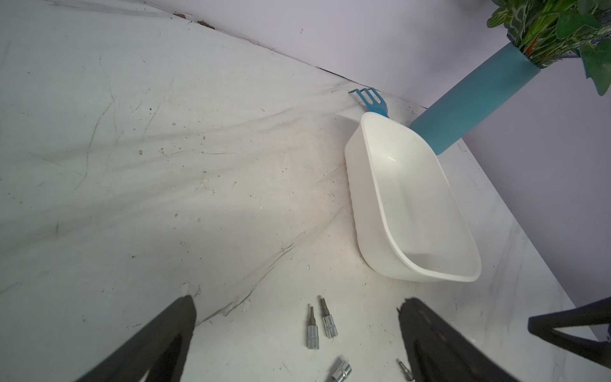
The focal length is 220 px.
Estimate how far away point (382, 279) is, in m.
0.281
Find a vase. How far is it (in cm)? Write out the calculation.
Position in the image: (499, 77)
Edge pixels: (460, 81), (488, 115)
Apparent span = sqrt((488 - 460)^2 + (115 - 81)^2) = 44 px
Real span: about 8.4 cm
Distance = focal length * real span / apparent span = 220 * 8.4 / 44 = 42.0 cm
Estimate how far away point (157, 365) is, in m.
0.074
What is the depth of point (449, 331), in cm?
7.4
